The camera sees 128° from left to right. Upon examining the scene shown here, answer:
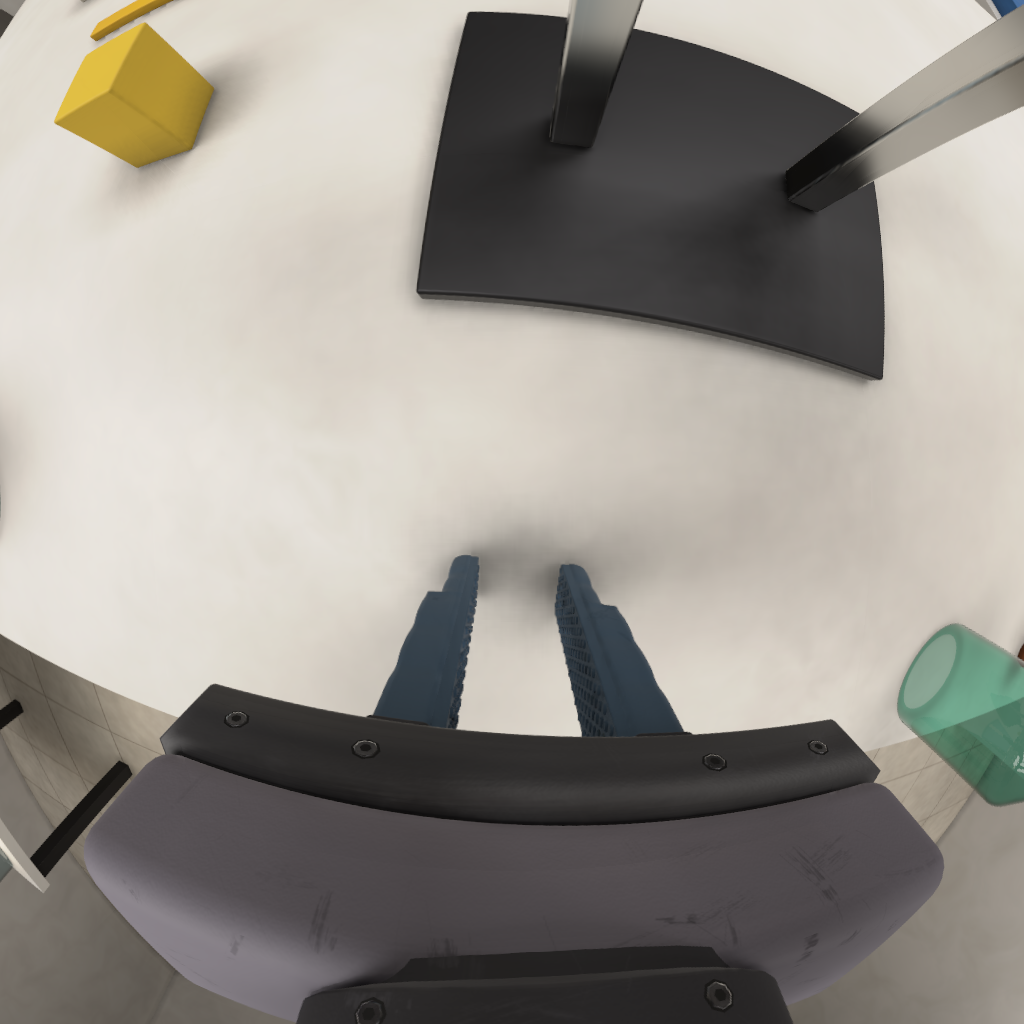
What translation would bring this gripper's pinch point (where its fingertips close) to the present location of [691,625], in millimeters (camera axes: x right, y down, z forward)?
(90, 26, 14)

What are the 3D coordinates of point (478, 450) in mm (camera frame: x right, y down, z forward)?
(-15, -27, 200)

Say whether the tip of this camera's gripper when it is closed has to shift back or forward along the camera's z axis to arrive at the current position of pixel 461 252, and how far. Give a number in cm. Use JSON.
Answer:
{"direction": "back", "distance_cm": 3.6}

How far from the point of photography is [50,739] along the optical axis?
1213 millimetres

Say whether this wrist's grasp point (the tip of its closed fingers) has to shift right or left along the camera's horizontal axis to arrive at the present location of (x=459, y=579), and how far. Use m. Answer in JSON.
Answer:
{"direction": "left", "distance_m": 0.022}

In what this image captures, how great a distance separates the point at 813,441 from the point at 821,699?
0.556 feet

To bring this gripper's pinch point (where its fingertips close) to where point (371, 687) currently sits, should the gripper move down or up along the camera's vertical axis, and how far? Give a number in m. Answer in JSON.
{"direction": "down", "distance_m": 0.061}

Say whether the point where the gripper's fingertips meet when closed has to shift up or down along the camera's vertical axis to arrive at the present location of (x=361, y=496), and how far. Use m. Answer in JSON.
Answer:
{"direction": "up", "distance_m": 0.040}

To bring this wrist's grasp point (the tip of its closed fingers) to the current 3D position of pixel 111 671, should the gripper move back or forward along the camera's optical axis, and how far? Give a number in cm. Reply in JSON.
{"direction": "forward", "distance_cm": 2.4}

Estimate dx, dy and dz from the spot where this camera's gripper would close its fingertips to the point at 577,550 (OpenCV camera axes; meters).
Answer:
(0.028, -0.015, 0.004)

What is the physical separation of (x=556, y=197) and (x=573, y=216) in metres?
0.012

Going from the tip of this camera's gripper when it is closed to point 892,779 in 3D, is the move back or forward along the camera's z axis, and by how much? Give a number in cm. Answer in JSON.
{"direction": "forward", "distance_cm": 104.1}

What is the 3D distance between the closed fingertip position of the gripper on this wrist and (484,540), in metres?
0.025

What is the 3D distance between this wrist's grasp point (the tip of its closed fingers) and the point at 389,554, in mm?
62

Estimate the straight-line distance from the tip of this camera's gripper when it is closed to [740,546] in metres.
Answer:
0.114

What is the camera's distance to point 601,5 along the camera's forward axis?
70 mm

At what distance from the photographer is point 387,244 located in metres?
0.179

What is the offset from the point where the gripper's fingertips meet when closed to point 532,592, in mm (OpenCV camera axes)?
(7, 5, 9)

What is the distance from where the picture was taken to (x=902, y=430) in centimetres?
19.7

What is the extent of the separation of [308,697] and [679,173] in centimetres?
33.2
